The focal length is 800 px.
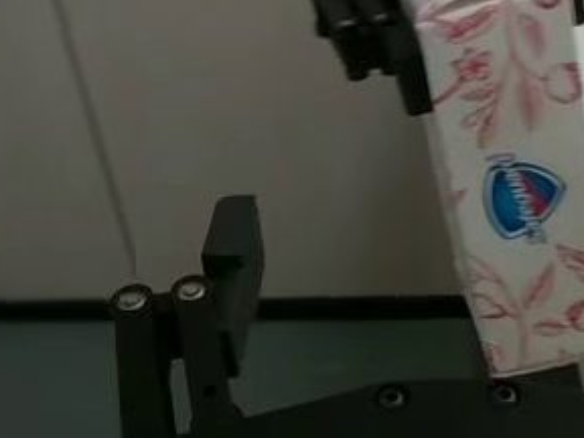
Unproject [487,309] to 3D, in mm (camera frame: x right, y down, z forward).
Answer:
(55, 25, 222)

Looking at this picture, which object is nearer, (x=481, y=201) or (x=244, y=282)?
(x=244, y=282)

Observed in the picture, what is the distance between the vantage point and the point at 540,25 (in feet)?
0.617

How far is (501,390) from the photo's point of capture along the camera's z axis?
0.124 metres

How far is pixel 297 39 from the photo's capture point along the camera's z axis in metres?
0.962

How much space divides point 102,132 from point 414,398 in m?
1.020

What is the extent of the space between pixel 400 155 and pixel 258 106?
198 mm

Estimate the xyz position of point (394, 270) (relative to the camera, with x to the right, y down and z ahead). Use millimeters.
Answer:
(155, 76, 1202)

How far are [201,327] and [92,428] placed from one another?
3.643 feet

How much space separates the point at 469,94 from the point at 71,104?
94.5cm

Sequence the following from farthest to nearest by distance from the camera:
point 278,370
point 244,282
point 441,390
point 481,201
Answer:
1. point 278,370
2. point 481,201
3. point 244,282
4. point 441,390

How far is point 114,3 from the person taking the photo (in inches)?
38.05

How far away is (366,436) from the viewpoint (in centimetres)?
12.1

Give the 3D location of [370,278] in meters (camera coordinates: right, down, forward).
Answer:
(0.120, 0.088, 1.218)

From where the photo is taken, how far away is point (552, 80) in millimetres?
194

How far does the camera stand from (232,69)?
100.5 centimetres

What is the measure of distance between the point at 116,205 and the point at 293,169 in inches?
10.52

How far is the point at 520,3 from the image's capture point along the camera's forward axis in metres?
0.186

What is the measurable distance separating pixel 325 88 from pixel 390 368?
1.473 feet

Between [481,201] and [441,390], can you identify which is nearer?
[441,390]

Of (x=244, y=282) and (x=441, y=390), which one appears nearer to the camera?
(x=441, y=390)

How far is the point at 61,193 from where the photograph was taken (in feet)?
3.878

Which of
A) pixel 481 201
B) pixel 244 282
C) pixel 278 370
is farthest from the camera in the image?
pixel 278 370
